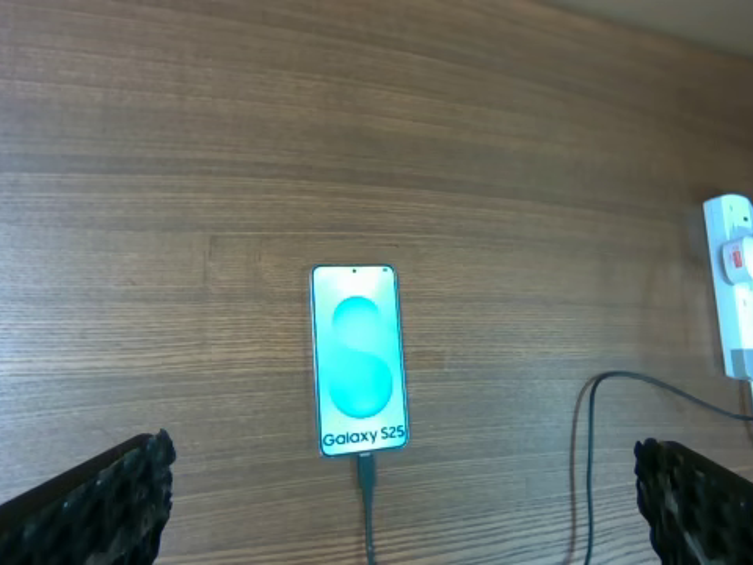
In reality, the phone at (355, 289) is seven centimetres wide.
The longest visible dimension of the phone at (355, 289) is fourteen centimetres.
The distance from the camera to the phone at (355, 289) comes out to forty-one centimetres.
